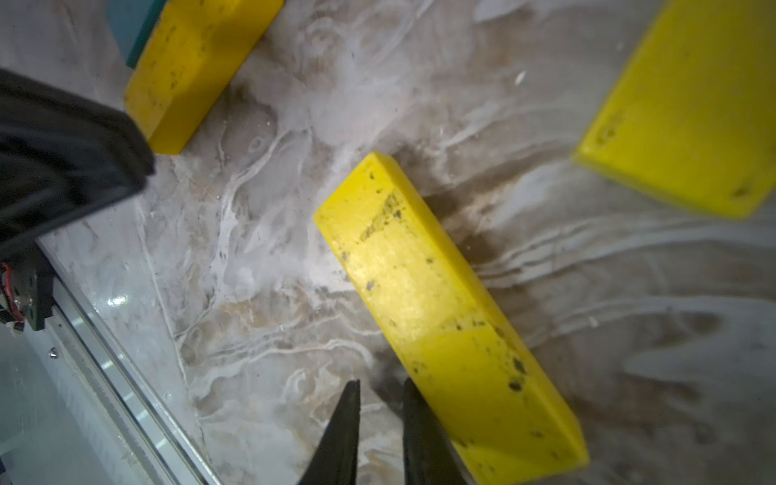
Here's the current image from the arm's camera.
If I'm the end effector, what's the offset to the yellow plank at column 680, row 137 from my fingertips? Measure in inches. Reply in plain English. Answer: Should be 2.1 inches to the right, 3.2 inches up and 0.4 inches back.
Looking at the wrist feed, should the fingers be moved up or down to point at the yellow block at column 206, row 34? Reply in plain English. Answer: I'd say up.
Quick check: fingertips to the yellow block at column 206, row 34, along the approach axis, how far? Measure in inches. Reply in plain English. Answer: 2.2 inches from the fingertips.
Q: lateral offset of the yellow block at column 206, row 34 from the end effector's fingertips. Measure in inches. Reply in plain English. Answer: Maybe 2.5 inches to the left.
